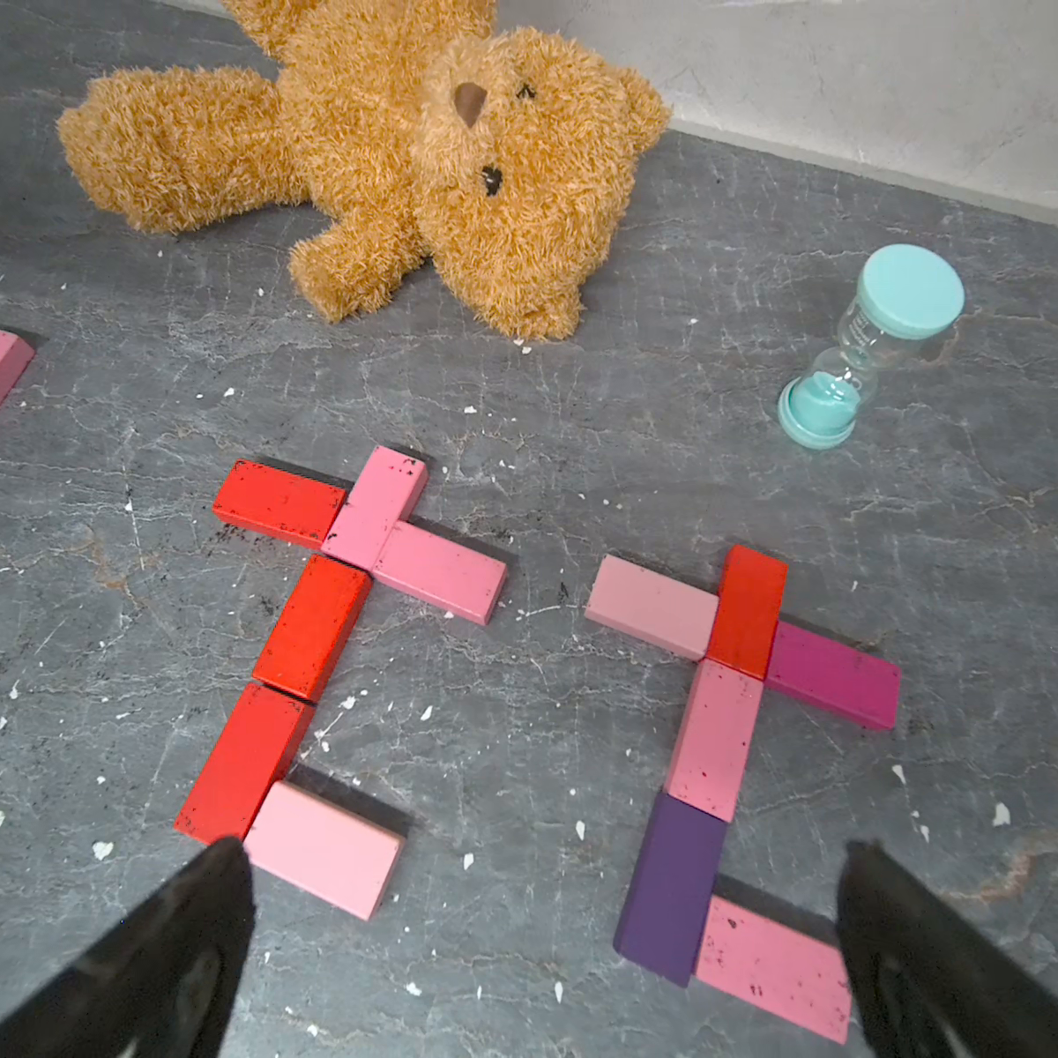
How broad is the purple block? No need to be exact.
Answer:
It's about 33 millimetres across.
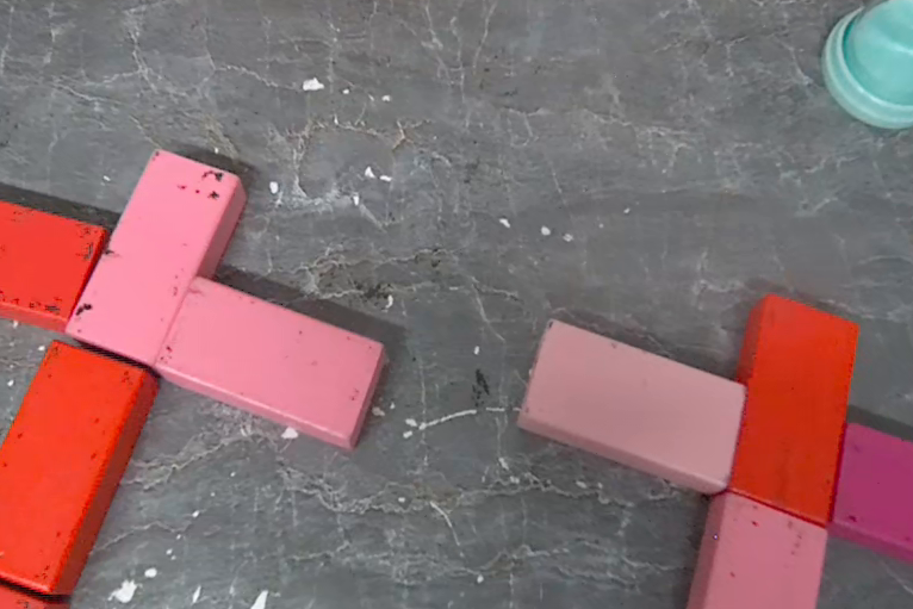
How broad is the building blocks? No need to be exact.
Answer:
It's about 33 millimetres across.
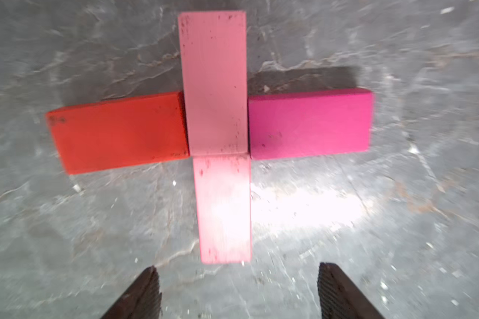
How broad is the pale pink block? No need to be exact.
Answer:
It's about 29 millimetres across.
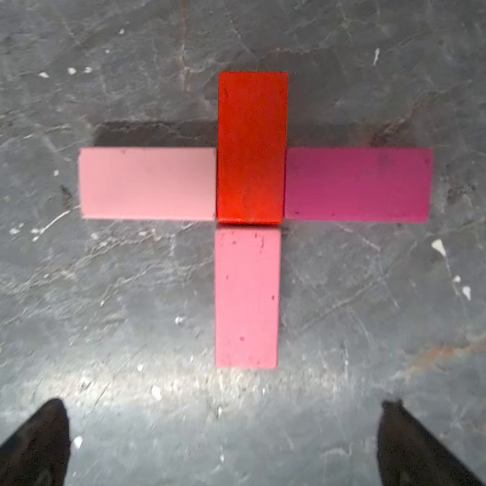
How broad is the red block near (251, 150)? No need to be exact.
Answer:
It's about 29 millimetres across.
